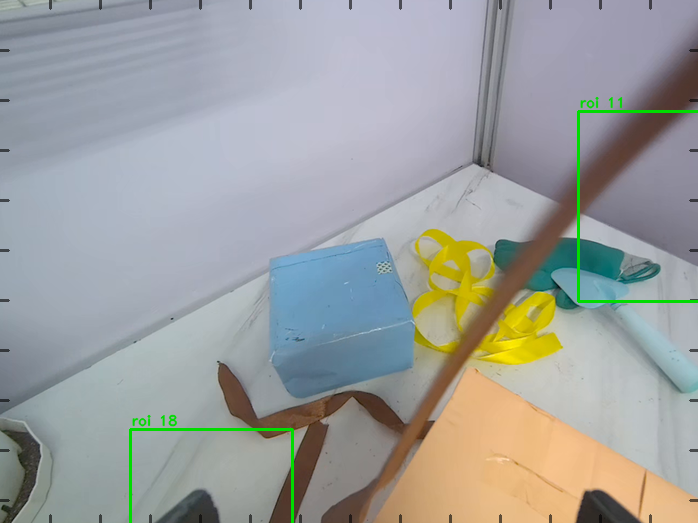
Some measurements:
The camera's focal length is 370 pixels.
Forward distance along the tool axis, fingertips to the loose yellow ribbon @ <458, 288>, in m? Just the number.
0.368

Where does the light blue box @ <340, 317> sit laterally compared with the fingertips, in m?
left: 0.060

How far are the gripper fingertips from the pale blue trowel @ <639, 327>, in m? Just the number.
0.399

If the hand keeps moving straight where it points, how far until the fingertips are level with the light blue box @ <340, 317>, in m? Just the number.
0.247

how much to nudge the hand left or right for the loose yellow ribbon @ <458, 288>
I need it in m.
right: 0.072

